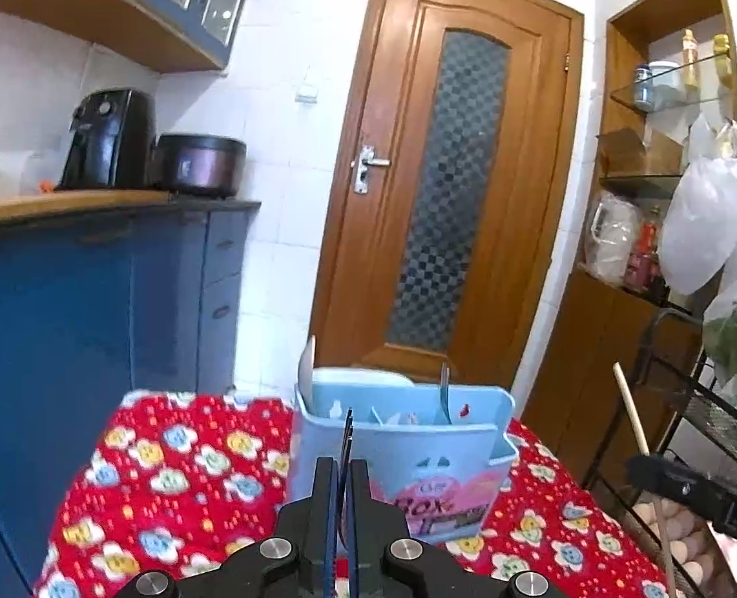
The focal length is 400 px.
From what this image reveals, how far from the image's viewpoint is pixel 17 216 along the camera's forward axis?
13.63 inches

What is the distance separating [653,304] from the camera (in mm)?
865

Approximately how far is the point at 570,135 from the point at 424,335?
102.2 centimetres

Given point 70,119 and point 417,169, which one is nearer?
point 70,119

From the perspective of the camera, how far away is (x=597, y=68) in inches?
48.69

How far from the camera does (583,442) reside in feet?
3.324

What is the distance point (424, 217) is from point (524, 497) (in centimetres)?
116.9

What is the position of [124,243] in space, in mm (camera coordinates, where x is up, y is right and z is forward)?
(124, -462, 661)

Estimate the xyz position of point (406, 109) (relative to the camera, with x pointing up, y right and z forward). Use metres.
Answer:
(0.701, 0.144, 1.345)

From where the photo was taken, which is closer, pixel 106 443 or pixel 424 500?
pixel 424 500

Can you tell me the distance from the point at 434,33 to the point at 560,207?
826mm

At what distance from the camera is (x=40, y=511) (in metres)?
0.422

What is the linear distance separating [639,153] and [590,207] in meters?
0.312

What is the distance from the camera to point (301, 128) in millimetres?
1383

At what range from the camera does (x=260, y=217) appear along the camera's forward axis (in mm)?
1460

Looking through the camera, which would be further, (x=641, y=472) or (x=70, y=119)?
(x=70, y=119)

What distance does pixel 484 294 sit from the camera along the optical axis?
150.7 cm
